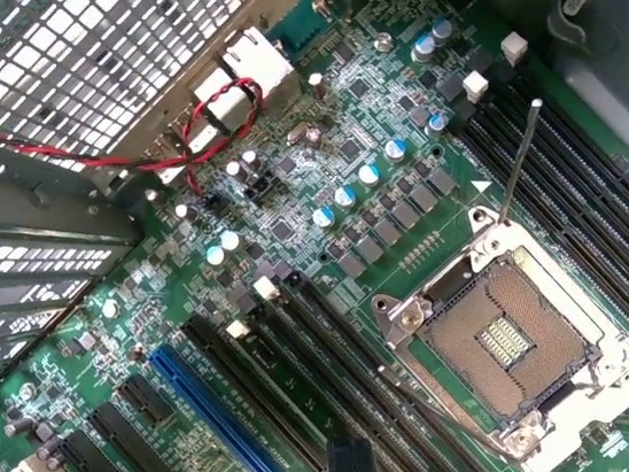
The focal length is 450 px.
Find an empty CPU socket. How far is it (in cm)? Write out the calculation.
Position in the image: (510, 346)
Edge pixels: (460, 291), (553, 391)
Size in pixels = sqrt((553 - 460)**2 + (391 - 291)**2) = 137 px
True size ~ 5.9 cm
Depth = focal length * true size / size in pixels = 450 * 5.9 / 137 = 19.4 cm
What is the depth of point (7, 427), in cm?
20.5
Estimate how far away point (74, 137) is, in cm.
15.2
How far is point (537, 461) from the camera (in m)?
0.19
